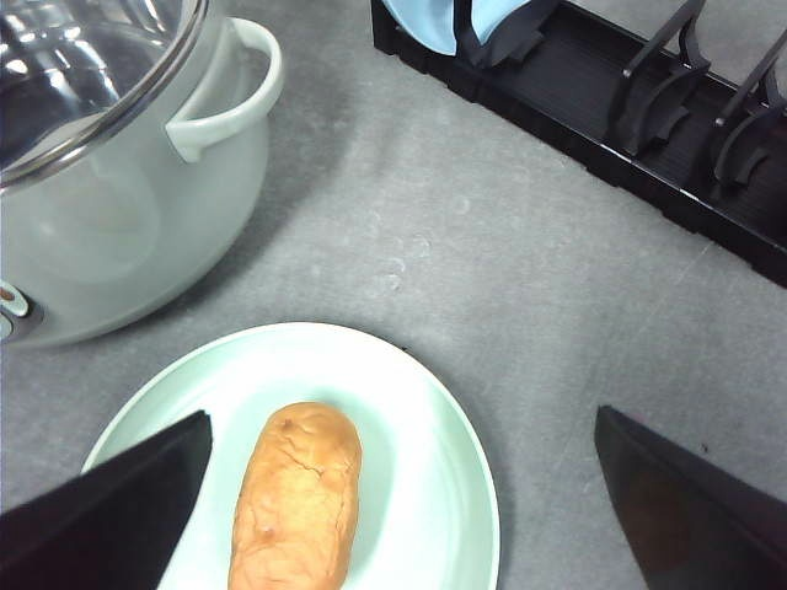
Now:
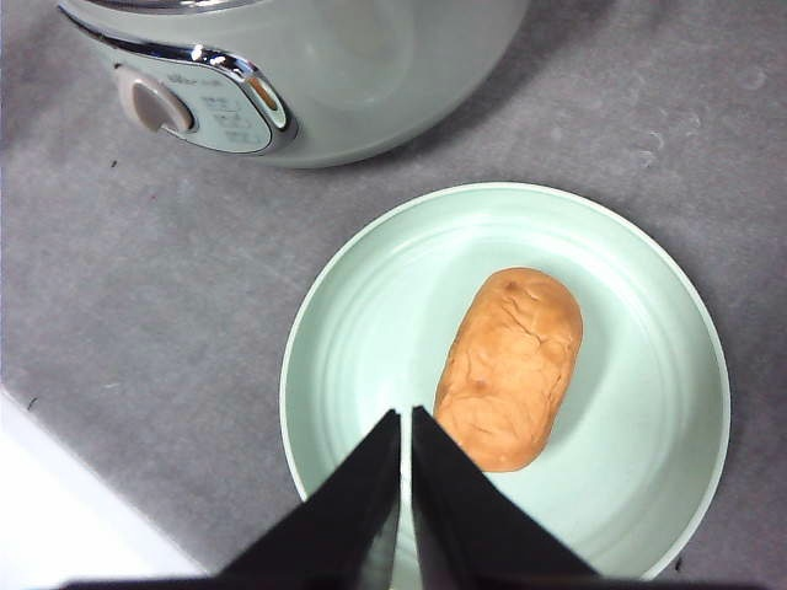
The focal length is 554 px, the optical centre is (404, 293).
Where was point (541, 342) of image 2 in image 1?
[320, 473]
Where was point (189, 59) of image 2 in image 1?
out of view
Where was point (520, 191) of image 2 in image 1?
[287, 330]
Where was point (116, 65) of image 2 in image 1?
out of view
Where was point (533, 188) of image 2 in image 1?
[297, 326]
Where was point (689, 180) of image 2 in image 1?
[430, 294]
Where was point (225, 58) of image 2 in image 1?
out of view
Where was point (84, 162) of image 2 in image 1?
out of view
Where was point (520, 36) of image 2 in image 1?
[269, 190]
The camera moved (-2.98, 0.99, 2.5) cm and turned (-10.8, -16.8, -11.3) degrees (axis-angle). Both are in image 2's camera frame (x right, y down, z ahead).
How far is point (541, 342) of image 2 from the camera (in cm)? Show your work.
Match in image 1: (320, 473)
Lens distortion: small
Without the rotation = (320, 473) rotated by (10.8, 16.8, 11.3) degrees = (461, 359)
Parallax in x = 461 - 541 = -80 px
Pixels from centre = 461 - 404 = 57 px
Depth = (focal length · move right - pixels from centre · move ahead) / parallax = (554 · (-2.98) - 57 · 2.5) / (-80) = (-1650.92 - 142.5) / (-80) = -1793.42 / (-80) = 22.4 cm
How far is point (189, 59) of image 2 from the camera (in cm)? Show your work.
Match in image 1: out of view, so can't triangulate
Depth by eye ≈ 22.9 cm
